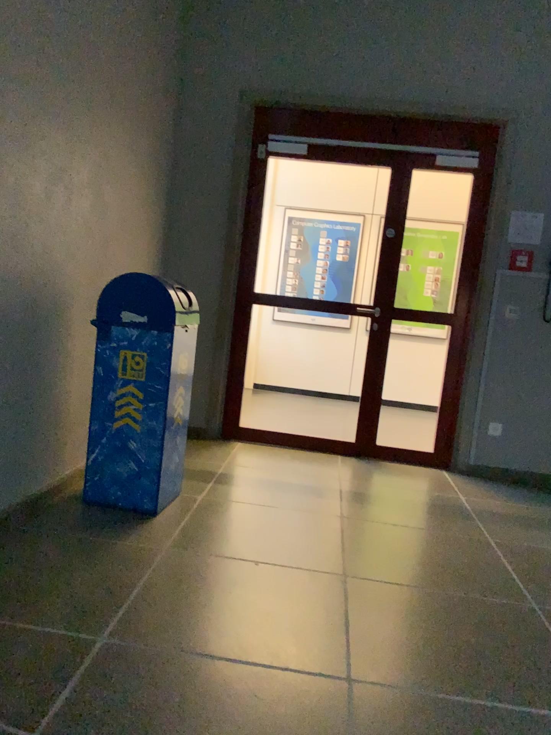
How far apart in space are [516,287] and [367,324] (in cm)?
103

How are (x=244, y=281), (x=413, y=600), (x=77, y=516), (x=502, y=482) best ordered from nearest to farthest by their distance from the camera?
(x=413, y=600) → (x=77, y=516) → (x=502, y=482) → (x=244, y=281)

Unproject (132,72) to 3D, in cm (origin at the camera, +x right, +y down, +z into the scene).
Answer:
(-78, -157, 334)

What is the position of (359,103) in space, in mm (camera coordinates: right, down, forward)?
(579, -1758, 4188)

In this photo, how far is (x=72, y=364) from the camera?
3.02m

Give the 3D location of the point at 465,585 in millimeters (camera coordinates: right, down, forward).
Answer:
(758, 901, 2428)

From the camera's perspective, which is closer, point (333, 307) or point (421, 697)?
point (421, 697)

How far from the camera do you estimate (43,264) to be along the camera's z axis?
256 cm

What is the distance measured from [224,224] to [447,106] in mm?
1722

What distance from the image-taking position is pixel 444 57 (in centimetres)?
408

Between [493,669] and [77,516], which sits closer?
[493,669]

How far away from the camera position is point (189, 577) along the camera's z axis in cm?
222

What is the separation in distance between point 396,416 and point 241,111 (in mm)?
2426

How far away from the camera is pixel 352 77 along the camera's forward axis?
4.16 m

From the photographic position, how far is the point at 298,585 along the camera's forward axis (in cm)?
224

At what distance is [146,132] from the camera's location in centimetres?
367

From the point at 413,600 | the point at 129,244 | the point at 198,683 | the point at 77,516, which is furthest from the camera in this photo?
the point at 129,244

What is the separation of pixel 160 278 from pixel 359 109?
5.89 ft

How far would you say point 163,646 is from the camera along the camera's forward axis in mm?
1769

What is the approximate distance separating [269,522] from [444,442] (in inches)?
75.1

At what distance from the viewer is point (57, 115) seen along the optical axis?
98.7 inches

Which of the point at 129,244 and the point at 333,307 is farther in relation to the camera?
the point at 333,307

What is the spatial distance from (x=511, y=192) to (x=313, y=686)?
11.5 ft
